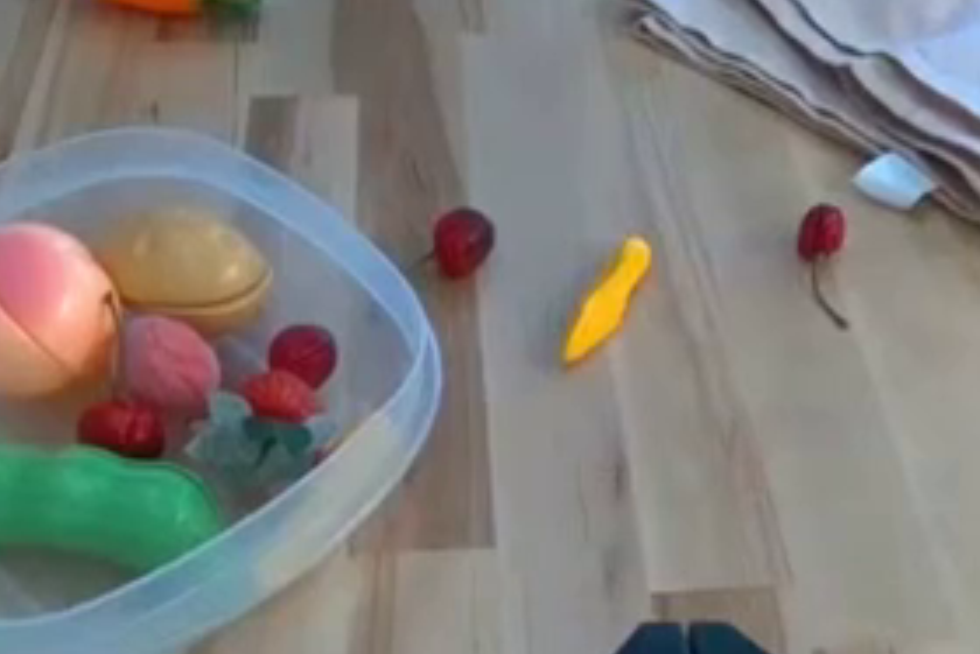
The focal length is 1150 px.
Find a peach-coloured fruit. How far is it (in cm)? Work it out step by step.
Position in the image: (22, 299)
Opposite edges: (24, 222), (24, 396)
Span in the image = 396 - 222 = 174 px
True span ≈ 5.1 cm
Depth = focal length × true span / span in the image = 1150 × 5.1 / 174 = 33.7 cm
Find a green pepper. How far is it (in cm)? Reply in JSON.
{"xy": [75, 501], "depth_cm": 29.6}
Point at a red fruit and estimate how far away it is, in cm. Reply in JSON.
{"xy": [463, 243], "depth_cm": 39.8}
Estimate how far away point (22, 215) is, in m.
0.350
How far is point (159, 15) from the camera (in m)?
0.492
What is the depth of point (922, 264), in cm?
42.9
